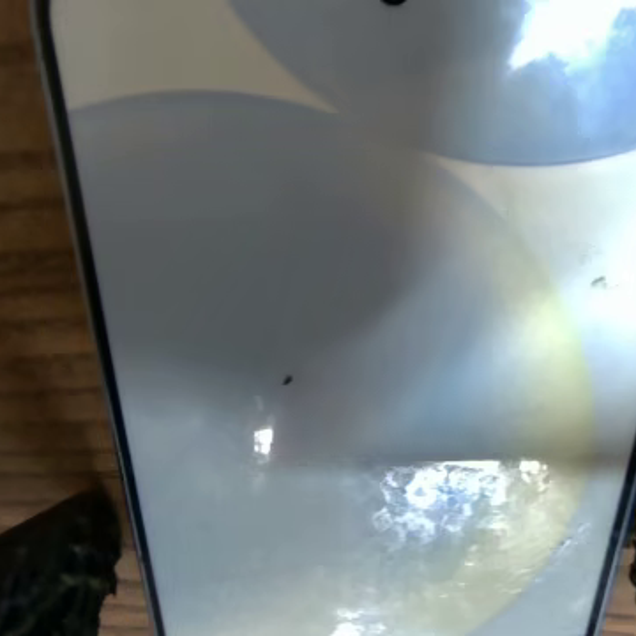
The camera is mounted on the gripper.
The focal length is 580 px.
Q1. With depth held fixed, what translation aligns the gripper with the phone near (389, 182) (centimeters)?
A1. right by 0.2 and up by 5.6

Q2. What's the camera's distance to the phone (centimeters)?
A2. 7.1

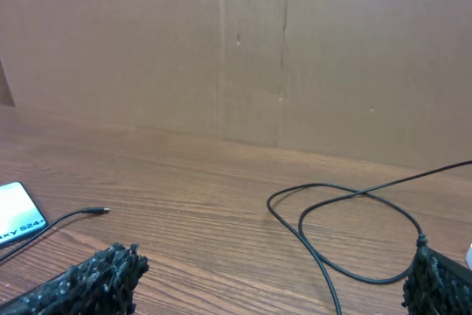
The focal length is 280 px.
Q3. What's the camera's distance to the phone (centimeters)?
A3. 36.8

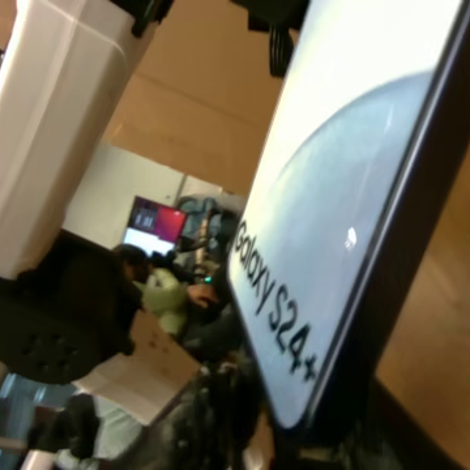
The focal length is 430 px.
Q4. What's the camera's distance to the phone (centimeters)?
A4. 5.3

